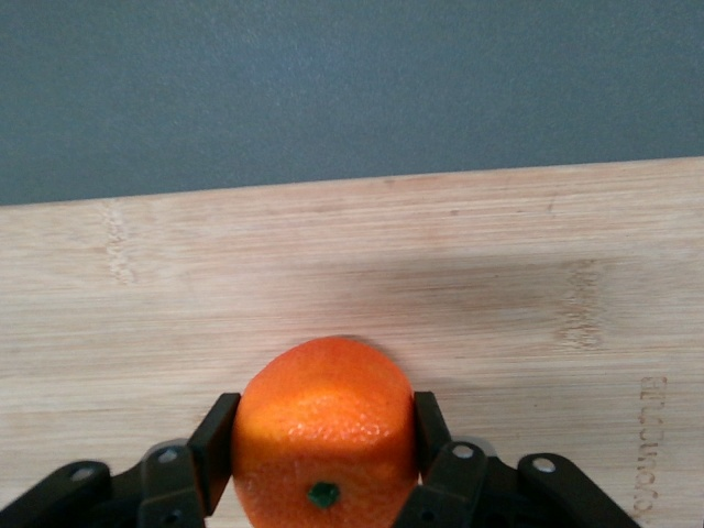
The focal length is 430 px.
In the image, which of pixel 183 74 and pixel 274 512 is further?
pixel 183 74

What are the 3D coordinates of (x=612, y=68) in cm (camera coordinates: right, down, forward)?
(9.7, -7.5, 15.9)

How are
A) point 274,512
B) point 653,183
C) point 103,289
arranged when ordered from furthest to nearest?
point 103,289 > point 653,183 > point 274,512

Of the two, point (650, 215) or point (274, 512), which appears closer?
point (274, 512)

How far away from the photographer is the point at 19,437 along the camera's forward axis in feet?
0.64

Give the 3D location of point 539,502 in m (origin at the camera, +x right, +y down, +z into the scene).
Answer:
(0.042, 0.053, 0.096)

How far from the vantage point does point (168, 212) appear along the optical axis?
16.7cm

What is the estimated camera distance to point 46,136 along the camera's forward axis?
176 mm

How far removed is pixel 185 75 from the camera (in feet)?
0.55

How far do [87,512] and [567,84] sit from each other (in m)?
0.20

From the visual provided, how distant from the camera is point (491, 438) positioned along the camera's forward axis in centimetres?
18.0

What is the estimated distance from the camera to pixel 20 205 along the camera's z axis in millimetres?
182

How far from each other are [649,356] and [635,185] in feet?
0.23

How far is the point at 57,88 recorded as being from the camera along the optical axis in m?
0.17

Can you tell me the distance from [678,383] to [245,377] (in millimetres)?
177

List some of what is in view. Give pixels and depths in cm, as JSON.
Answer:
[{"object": "small round orange", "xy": [321, 435], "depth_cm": 12.4}]

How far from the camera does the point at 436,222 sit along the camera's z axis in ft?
0.53

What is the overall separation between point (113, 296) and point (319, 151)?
10.4 cm
